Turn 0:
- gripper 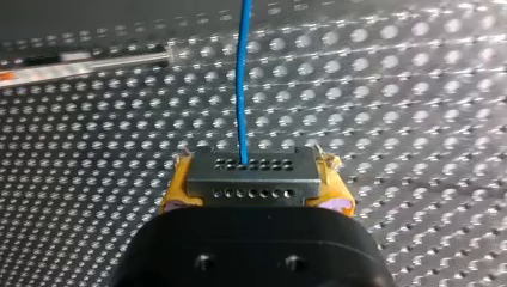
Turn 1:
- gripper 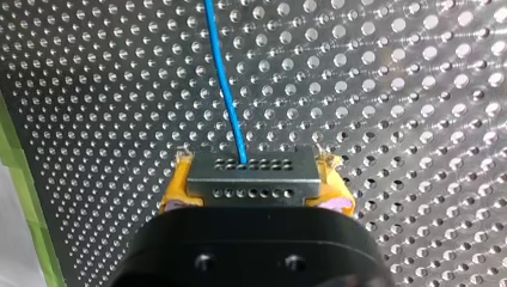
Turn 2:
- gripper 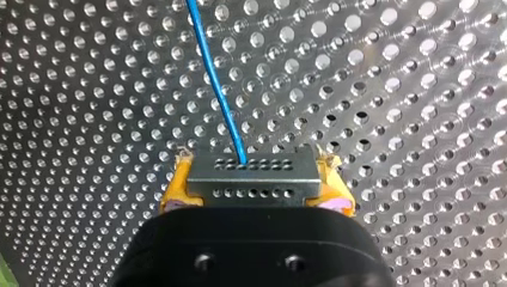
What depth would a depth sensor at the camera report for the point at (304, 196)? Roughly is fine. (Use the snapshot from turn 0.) Maybe 11 centimetres.
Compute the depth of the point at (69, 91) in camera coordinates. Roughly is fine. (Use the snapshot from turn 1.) Approximately 39 centimetres.
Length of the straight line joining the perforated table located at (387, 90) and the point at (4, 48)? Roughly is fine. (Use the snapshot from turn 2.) I'd say 31 centimetres.
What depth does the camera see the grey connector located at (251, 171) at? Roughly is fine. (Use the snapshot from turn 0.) Its depth is about 11 centimetres.
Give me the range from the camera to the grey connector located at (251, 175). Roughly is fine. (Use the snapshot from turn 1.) It's 11 centimetres away.
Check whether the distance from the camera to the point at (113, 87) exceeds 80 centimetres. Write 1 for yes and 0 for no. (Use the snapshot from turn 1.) 0
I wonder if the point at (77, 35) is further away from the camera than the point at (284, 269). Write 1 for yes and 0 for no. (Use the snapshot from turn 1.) 1
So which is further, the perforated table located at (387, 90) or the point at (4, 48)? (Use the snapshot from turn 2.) the point at (4, 48)
